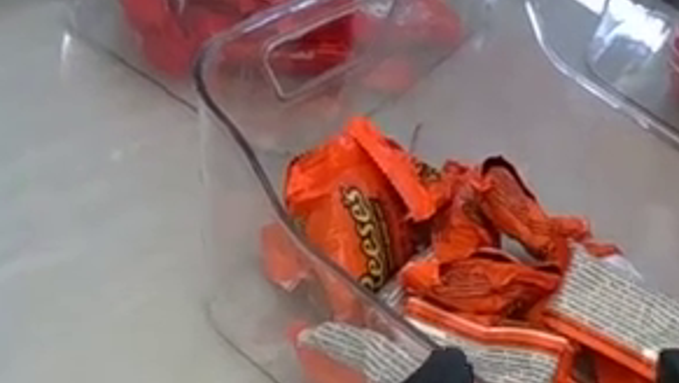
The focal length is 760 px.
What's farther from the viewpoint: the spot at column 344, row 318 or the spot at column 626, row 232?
The spot at column 626, row 232.
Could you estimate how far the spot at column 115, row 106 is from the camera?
370 millimeters.
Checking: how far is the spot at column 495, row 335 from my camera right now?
267 millimeters.
